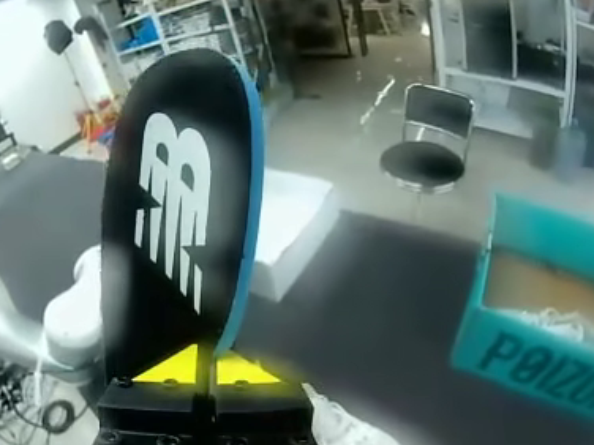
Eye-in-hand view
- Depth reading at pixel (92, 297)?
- 45 cm.
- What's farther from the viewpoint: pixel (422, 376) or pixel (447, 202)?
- Pixel (447, 202).
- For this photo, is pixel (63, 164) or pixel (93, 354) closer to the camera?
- Pixel (93, 354).
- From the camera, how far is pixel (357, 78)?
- 406 cm.
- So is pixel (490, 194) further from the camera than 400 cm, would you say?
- No.
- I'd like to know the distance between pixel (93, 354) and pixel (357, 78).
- 434 cm.
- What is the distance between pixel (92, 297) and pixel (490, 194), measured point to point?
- 225 cm.
